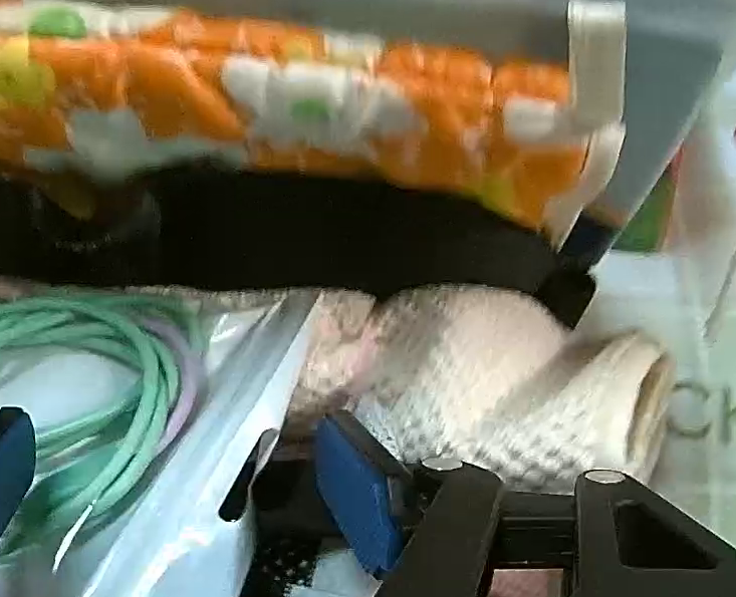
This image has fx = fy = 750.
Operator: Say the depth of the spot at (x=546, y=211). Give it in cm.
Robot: Maybe 15.7 cm.
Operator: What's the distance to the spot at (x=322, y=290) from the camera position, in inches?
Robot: Looks like 7.3 in.
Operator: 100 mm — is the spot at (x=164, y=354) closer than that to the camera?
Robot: No
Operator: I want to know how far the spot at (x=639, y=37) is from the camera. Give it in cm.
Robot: Maybe 11.7 cm.
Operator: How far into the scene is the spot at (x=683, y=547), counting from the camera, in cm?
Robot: Maybe 7.7 cm.
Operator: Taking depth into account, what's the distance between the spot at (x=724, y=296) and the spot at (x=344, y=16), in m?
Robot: About 0.174 m.
